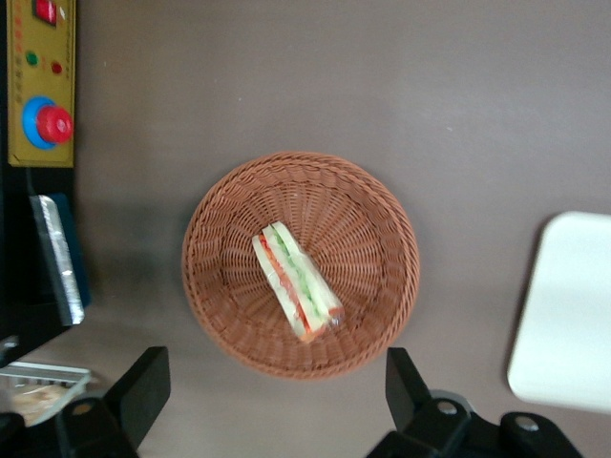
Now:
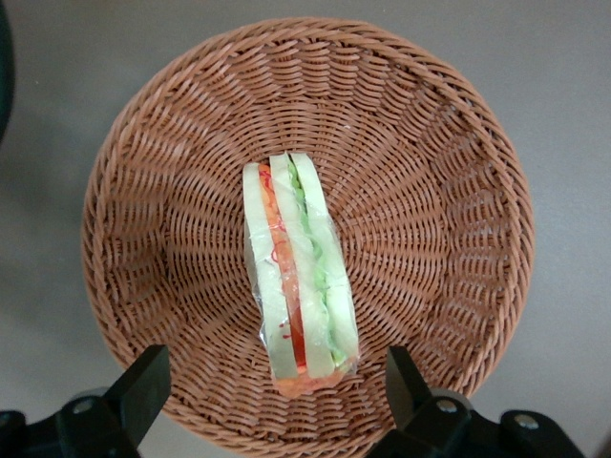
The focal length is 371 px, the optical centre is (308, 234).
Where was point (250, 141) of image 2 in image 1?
[249, 223]
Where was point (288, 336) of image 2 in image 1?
[298, 318]
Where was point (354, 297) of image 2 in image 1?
[337, 280]
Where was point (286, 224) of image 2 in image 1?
[282, 265]
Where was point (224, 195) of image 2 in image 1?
[248, 254]
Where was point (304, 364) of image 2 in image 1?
[308, 328]
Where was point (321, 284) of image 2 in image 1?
[305, 290]
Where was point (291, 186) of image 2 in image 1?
[277, 243]
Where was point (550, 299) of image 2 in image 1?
[450, 238]
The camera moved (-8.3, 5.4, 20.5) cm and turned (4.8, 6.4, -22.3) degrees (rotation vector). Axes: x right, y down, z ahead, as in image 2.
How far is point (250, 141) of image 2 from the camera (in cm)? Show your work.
Same point in image 1: (249, 223)
Lens distortion: small
Without the rotation = (249, 223) rotated by (-4.8, -6.4, 22.3) degrees = (210, 223)
Disparity in y = 223 - 141 = 82 px
Pixels from centre = 223 - 234 = -11 px
Depth = (focal length * move down - pixels from centre * move ahead) / disparity = (371 * 5.4 - (-11) * 20.5) / 82 = (2003.4 - (-225.5)) / 82 = 2228.9 / 82 = 27.2 cm
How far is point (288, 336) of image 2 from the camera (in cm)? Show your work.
Same point in image 1: (298, 318)
Lens distortion: small
Without the rotation = (298, 318) rotated by (-4.8, -6.4, 22.3) degrees = (218, 333)
Disparity in x = 218 - 288 = -70 px
Pixels from centre = 218 - 308 = -90 px
Depth = (focal length * move right - pixels from centre * move ahead) / disparity = (371 * (-8.3) - (-90) * 20.5) / (-70) = (-3079.3 - (-1845)) / (-70) = -1234.3 / (-70) = 17.6 cm
